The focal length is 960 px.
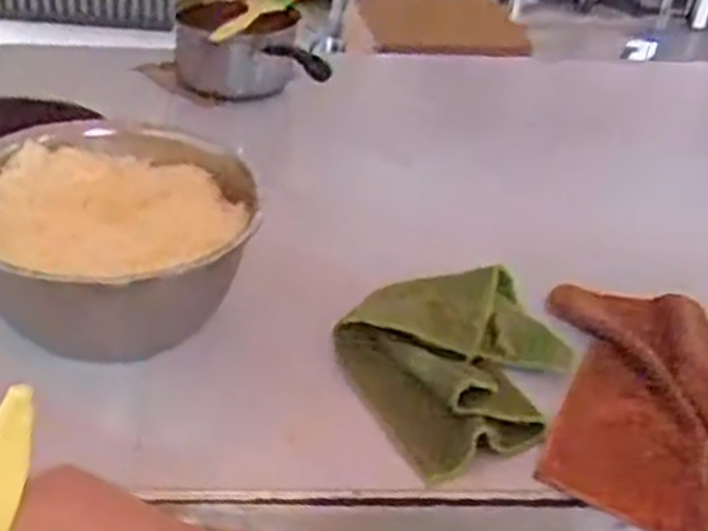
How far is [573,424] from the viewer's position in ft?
2.339

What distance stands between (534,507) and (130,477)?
11.56 inches

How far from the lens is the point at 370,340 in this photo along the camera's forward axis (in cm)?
73.5

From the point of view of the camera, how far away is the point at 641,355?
78.2cm

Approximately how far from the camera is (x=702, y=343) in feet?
2.614

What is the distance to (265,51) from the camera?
112.9cm

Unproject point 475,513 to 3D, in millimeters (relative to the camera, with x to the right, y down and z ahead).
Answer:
(82, 170, 658)

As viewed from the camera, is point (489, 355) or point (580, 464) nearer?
point (580, 464)

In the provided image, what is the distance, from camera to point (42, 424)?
69.7 cm

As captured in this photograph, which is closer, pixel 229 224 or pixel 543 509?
pixel 543 509

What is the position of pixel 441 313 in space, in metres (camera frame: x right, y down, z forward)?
(0.067, 0.038, 0.763)

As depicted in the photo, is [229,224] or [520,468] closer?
[520,468]

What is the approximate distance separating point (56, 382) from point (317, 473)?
21.2 centimetres

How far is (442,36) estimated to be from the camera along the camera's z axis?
189.4cm

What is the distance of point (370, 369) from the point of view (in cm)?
71.0

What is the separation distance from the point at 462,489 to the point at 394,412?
7.4 cm

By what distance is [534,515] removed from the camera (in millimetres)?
666

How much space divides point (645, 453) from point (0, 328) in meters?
0.489

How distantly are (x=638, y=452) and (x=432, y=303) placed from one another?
0.609 feet

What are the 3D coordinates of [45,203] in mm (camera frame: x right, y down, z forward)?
(-253, -51, 767)

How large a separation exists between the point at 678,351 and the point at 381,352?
243mm
